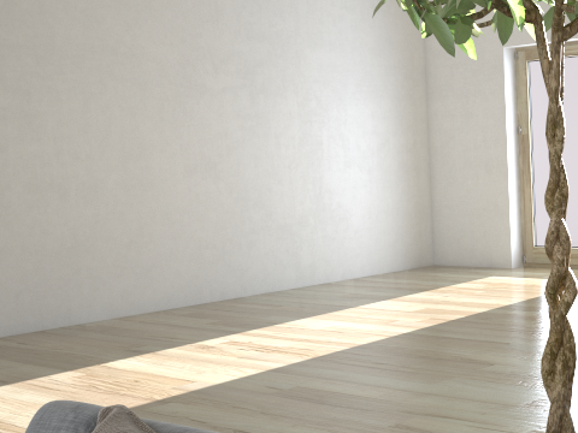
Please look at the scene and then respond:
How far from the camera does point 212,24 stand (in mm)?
9011

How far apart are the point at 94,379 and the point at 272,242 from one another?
3.65 m

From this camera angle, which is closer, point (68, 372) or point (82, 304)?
point (68, 372)

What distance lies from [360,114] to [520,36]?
170 centimetres

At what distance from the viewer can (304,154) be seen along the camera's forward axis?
9.72m

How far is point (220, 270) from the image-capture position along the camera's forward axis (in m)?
9.08

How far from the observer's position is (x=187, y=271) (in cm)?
884

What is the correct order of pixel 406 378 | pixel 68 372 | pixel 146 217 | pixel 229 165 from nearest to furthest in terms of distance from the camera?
pixel 406 378 < pixel 68 372 < pixel 146 217 < pixel 229 165

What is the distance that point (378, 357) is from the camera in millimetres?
6071

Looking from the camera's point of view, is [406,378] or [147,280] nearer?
[406,378]

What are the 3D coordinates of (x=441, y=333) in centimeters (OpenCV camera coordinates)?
(97, 75, 674)

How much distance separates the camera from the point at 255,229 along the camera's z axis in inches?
368

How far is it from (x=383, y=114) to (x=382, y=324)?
3605mm

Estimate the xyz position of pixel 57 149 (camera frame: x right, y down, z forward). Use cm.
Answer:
(-166, -49, 805)

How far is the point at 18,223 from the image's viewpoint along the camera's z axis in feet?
25.8

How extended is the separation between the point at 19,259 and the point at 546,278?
4.40 meters

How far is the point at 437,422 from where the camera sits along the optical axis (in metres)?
4.51

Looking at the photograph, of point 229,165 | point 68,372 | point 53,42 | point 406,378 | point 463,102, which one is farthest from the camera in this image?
point 463,102

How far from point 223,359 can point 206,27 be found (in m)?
3.55

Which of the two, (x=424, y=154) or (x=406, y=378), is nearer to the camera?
(x=406, y=378)

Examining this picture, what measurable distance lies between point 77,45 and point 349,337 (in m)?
3.11

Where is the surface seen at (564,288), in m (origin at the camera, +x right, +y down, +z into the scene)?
(0.47, 0.12, 1.78)

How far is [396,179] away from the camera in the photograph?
10.6 m
